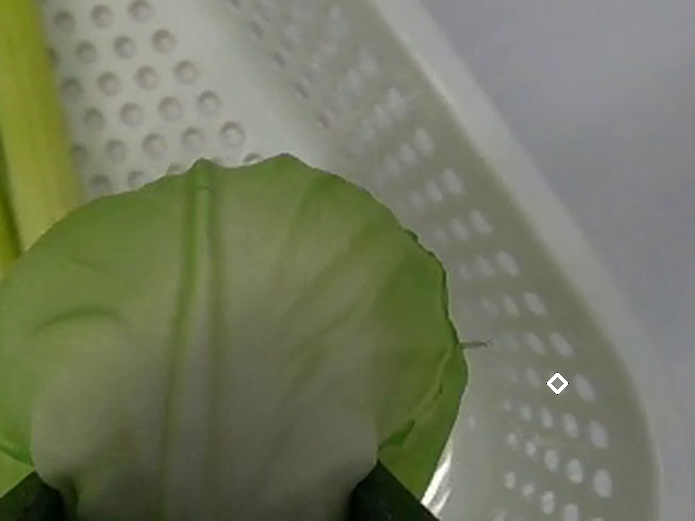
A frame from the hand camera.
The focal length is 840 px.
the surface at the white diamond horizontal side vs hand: Right
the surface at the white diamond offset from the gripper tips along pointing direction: 5.1 cm
